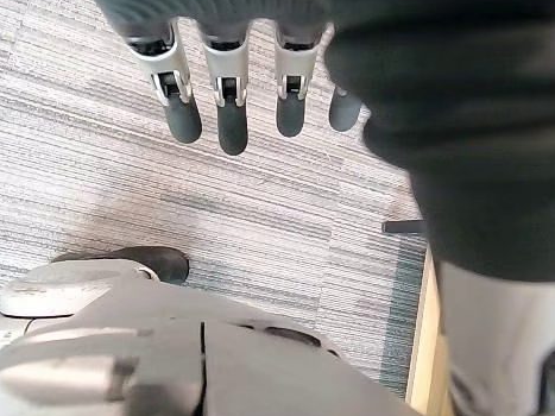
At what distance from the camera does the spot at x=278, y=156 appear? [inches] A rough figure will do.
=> 24 inches
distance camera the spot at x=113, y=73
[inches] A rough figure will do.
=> 21 inches
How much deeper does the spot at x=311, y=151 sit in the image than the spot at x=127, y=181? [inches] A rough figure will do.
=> 4 inches
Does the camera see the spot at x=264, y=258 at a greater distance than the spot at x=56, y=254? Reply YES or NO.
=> YES
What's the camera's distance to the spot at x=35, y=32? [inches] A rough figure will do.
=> 19 inches
